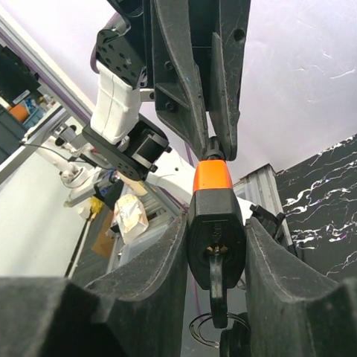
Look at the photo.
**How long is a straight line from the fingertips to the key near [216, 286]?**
roughly 1.5 in

